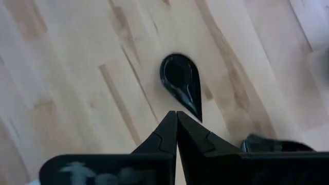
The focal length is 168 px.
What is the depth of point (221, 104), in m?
0.235
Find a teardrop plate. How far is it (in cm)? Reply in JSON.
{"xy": [181, 81], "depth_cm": 23.0}
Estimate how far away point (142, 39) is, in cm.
23.7
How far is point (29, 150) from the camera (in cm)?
26.1
